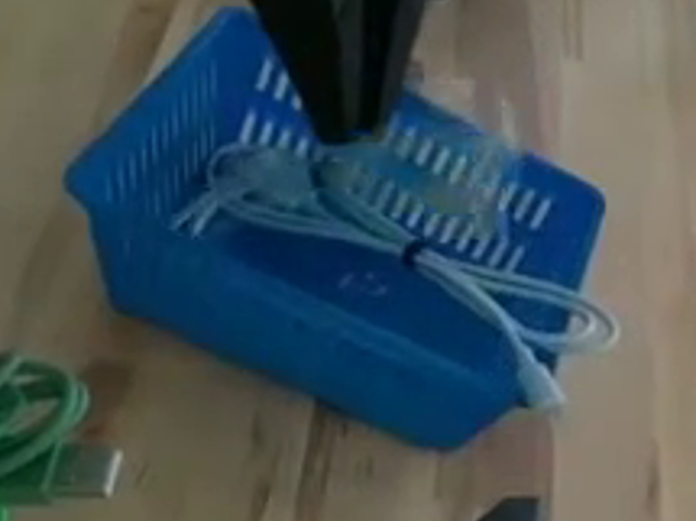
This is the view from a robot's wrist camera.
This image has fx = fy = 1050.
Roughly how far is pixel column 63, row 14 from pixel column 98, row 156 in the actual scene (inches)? Best guess: 5.8 in.
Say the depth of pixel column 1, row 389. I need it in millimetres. The camera is 254 mm from pixel column 1, row 389.
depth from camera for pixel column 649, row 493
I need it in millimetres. Close to 379 mm.
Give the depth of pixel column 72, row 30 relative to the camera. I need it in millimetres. About 459 mm.
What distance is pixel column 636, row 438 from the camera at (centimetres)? About 39.5 cm from the camera.
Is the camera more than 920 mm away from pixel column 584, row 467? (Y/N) N
